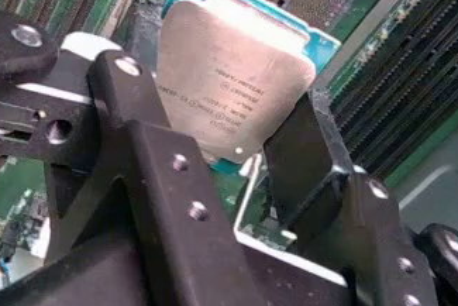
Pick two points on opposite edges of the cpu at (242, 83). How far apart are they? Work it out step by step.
Physical size ≈ 3.9 cm
Opposite edges: (160, 37), (290, 111)
Size in pixels = sqrt((290 - 160)^2 + (111 - 37)^2) = 150 px
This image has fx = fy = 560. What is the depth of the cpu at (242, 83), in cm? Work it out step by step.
Distance from the camera = focal length * physical size / size in pixels = 560 * 3.9 / 150 = 14.6 cm
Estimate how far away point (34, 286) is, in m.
0.063
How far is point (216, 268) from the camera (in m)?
0.070
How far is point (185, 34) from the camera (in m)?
0.136
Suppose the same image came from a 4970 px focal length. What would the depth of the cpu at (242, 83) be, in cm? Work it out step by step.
Distance from the camera = focal length * physical size / size in pixels = 4970 * 3.9 / 150 = 129.2 cm
